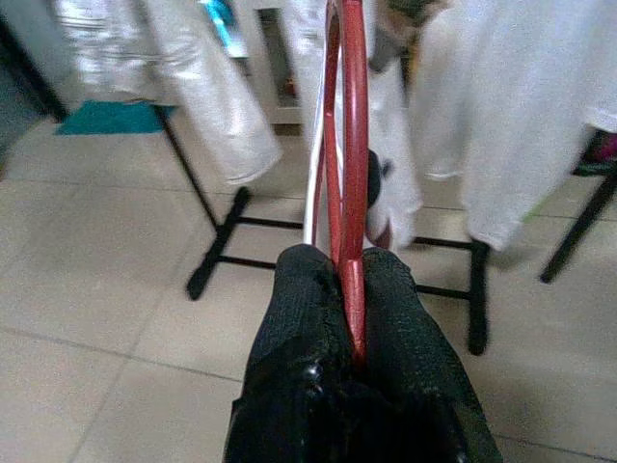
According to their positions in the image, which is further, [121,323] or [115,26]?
[121,323]

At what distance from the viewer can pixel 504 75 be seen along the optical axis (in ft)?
1.54

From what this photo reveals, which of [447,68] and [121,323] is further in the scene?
[121,323]

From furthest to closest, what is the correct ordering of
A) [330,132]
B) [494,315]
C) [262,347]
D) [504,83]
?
1. [494,315]
2. [504,83]
3. [330,132]
4. [262,347]

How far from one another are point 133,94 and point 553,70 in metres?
0.55

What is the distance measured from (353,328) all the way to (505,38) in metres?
0.49

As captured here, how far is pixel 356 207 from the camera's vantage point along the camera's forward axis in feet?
0.24

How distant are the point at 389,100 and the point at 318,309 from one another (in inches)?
18.83

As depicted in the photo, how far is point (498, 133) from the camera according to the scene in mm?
512

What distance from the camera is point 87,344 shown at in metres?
0.90

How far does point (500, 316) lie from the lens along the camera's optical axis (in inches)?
31.26

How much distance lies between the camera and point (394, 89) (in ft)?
1.62

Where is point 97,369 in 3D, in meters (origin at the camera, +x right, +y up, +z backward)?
(-0.457, -0.316, -0.856)

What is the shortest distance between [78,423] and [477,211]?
86.5cm

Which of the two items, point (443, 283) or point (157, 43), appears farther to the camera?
point (443, 283)

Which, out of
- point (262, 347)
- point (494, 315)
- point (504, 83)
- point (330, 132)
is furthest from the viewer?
point (494, 315)

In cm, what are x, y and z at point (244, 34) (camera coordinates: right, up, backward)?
(-16.7, 51.2, -104.9)

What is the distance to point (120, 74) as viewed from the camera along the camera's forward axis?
547 millimetres

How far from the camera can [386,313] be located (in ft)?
0.22

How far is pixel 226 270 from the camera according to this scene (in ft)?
3.14

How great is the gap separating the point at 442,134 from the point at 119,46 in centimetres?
47.2

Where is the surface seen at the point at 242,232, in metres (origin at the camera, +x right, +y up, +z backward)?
(-0.170, -0.019, -1.037)
